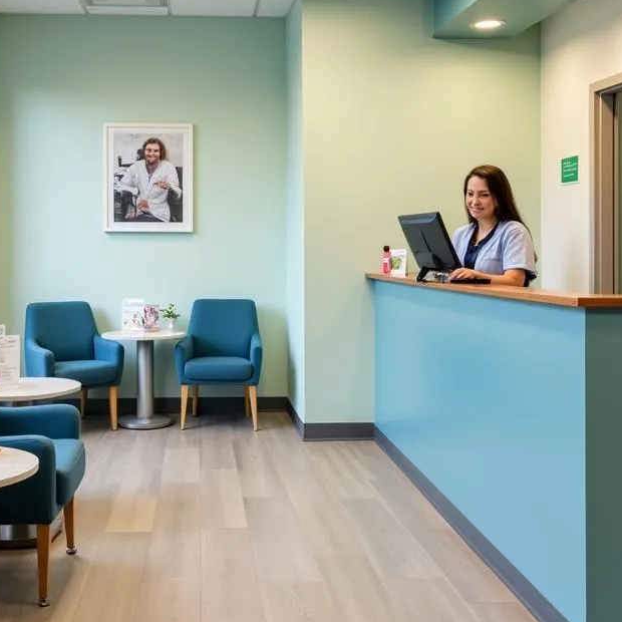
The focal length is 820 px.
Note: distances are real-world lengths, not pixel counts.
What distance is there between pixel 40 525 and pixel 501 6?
3.49 meters

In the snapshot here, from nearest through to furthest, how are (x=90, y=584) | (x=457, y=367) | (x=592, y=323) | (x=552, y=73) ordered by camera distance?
1. (x=592, y=323)
2. (x=90, y=584)
3. (x=457, y=367)
4. (x=552, y=73)

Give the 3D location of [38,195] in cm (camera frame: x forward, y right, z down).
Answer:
(559, -191, -81)

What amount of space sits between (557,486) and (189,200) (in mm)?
3774

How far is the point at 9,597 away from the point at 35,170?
352cm

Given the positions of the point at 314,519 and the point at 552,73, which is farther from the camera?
the point at 552,73

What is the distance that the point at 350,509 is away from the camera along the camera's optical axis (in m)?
3.81

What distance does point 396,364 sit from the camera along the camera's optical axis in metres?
4.63

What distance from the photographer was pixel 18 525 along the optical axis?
10.0 ft

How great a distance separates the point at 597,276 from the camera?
464 centimetres

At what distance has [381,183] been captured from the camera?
508 cm

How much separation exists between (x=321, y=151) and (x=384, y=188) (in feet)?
1.48

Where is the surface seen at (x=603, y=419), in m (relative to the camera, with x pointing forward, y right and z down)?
(2.36, 0.80, 0.30)

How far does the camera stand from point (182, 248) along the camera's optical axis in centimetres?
576

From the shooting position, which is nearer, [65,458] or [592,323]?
[592,323]

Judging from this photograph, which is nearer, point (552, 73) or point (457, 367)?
point (457, 367)

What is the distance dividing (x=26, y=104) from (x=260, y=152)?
1.67m

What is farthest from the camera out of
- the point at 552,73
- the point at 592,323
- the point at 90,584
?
the point at 552,73

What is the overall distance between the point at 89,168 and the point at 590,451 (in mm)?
4239

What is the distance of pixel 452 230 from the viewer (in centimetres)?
513

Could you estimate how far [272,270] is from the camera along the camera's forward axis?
587 cm

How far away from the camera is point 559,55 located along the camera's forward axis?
4.94 meters

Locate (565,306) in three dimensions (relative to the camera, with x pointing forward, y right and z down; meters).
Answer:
(2.42, 0.72, -0.02)
